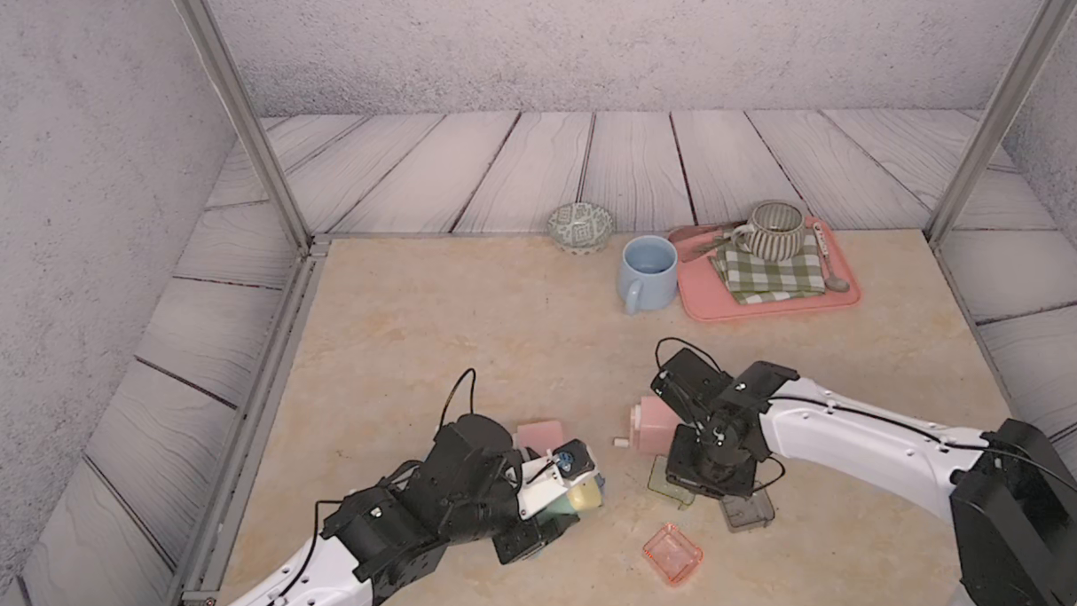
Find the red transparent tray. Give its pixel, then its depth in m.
(668, 548), 0.870 m
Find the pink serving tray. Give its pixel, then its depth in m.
(702, 295), 1.140 m
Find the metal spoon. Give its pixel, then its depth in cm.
(836, 286), 114.4 cm
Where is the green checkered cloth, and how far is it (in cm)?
(749, 279), 114.7 cm
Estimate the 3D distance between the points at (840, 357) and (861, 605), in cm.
37.2
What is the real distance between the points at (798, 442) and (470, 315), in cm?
66.1
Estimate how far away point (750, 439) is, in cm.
63.2
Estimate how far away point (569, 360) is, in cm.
107.7
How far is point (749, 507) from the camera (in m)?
0.903
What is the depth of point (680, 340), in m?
0.780
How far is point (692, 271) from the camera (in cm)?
118.0
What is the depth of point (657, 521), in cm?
89.2
